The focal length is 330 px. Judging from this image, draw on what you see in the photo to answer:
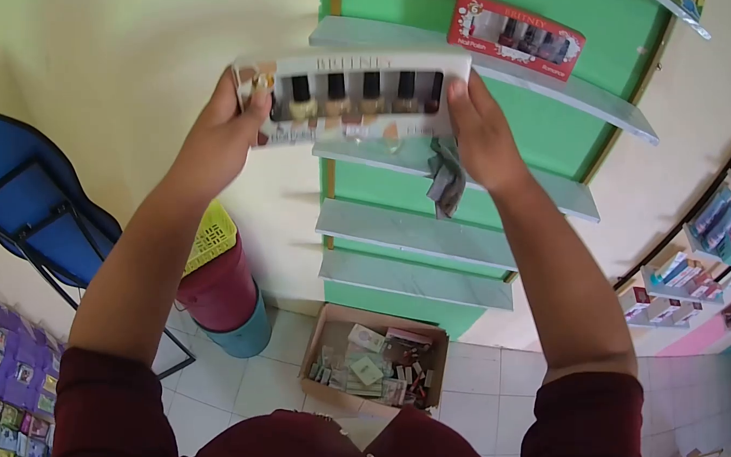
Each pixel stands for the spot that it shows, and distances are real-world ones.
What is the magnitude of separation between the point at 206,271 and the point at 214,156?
2.411 ft

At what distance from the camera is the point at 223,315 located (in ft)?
3.227

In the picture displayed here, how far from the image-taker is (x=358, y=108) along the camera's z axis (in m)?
0.302

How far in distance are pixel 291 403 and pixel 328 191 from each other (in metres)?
0.964

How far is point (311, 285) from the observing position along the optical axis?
1.295m

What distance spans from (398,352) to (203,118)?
1.386 meters

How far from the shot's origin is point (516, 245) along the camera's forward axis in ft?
1.052

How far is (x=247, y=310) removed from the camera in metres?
1.111

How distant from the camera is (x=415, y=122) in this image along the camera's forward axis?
1.037 feet

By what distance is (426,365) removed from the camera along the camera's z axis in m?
1.395

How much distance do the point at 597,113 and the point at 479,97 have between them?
319 millimetres

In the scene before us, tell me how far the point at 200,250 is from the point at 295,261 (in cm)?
36.7

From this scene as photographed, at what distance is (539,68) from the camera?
0.435 metres

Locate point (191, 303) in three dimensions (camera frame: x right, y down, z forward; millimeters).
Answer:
(-524, 226, 889)

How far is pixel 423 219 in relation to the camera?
0.849m

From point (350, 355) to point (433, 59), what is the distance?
4.336 feet

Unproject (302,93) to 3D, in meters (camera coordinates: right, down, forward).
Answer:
(-0.058, -0.126, 0.289)

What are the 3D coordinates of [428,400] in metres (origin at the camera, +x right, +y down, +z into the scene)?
(0.278, 0.745, 1.292)
